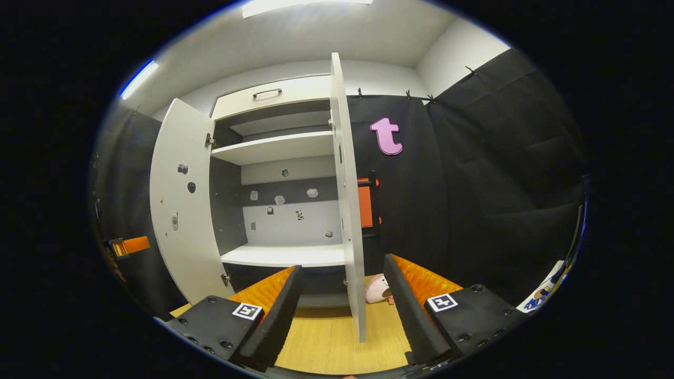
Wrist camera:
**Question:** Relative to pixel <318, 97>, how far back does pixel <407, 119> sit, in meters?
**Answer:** 0.499

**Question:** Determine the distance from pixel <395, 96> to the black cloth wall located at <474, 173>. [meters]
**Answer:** 0.836

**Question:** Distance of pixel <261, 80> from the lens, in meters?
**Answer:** 1.296

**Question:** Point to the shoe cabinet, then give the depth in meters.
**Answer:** <279, 147>, 0.585 metres

